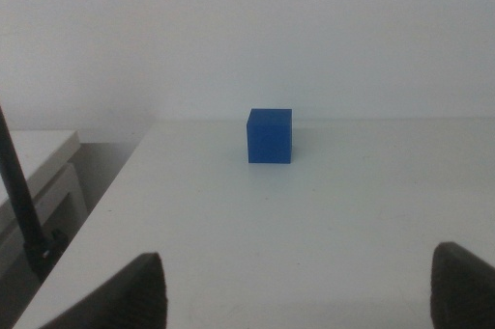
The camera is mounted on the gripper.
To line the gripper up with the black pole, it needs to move 10.3 inches left.
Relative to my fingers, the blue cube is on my left.
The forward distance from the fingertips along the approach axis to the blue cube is 15.4 inches.
